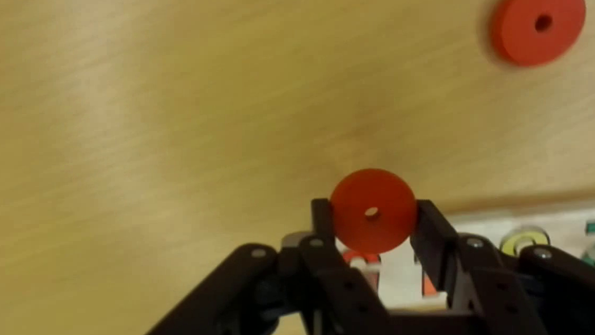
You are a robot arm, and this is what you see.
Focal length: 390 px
Is the spot at pixel [276, 232] further away from the camera than the orange token seen at [372, 187]? Reply YES or NO.
Answer: YES.
From where the camera is, is the spot at pixel [523, 174] the more distant one compared to the spot at pixel [443, 233]? Reply YES or NO.
Answer: YES.
Depth of the spot at pixel [48, 96] from the viewer, in millimeters?
Answer: 187 millimeters.
Depth reading at the spot at pixel [337, 77], in millimeters?
Answer: 183 millimeters.
Find the distance between the orange token seen at [372, 187] and the spot at pixel [276, 232]. Answer in millimeters.
Answer: 80 millimeters.
